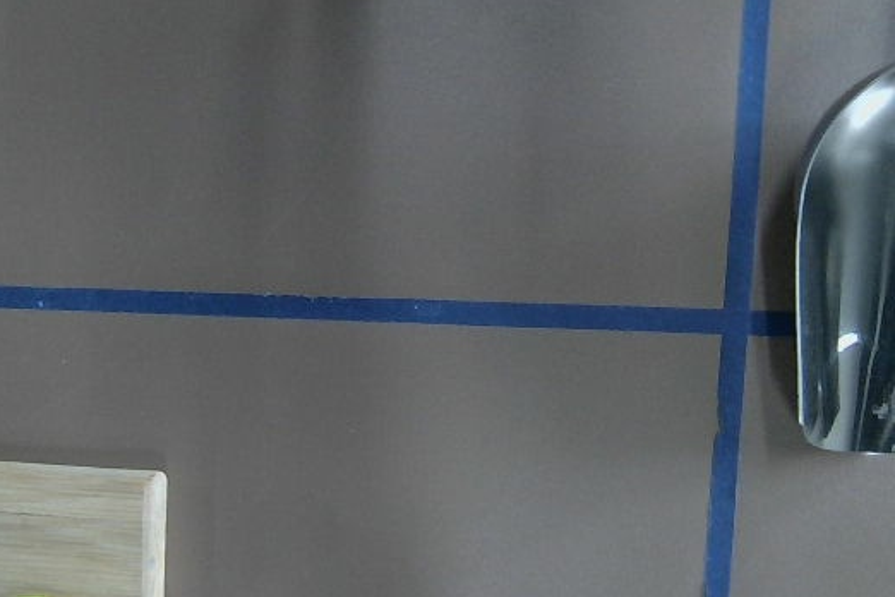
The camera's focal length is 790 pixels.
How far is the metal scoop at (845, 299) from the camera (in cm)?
29.0
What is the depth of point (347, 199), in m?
0.327
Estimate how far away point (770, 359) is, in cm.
31.4
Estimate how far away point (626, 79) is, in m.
0.313
